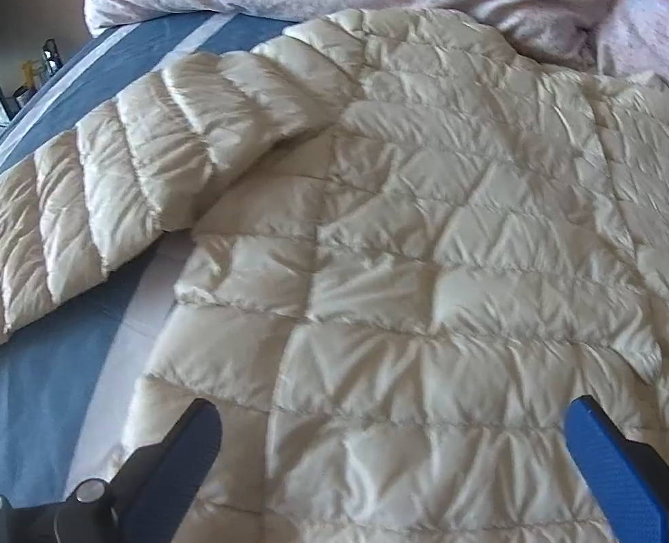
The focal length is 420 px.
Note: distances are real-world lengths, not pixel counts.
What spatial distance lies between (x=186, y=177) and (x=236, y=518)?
17.6cm

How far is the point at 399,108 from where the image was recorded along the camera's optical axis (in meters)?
0.279

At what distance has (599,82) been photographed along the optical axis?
12.88 inches

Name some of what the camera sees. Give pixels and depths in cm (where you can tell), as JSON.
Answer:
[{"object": "blue bedsheet", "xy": [38, 381]}, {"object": "spread cream jacket", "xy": [431, 285], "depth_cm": 20.4}]

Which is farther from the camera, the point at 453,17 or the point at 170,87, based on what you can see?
the point at 453,17

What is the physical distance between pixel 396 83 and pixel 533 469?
0.276 meters

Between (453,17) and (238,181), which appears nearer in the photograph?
(238,181)

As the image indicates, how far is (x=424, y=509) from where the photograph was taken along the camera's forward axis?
5.79 inches

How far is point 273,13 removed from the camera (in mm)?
383

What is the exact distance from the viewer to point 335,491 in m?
0.157

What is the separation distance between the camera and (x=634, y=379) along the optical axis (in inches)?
6.77

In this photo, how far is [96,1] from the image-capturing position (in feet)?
1.264

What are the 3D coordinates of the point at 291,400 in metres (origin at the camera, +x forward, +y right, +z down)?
(0.175, -0.020, 0.056)

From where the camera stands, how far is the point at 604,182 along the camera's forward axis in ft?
0.846

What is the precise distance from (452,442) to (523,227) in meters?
0.133

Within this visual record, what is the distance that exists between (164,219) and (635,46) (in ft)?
1.550

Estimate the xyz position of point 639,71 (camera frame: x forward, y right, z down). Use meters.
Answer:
(0.322, 0.319, -0.226)

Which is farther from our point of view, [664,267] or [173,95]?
[173,95]
